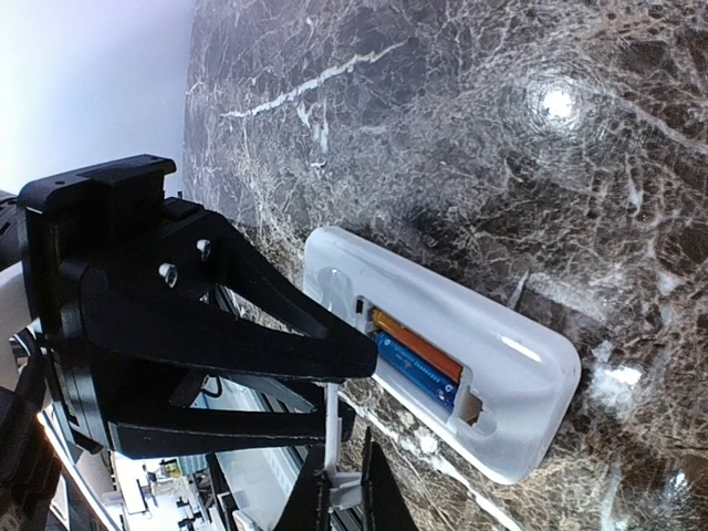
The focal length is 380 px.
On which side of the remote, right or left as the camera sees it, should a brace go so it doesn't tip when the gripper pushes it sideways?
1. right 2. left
1. right
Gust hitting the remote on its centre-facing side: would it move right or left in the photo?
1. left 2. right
2. right
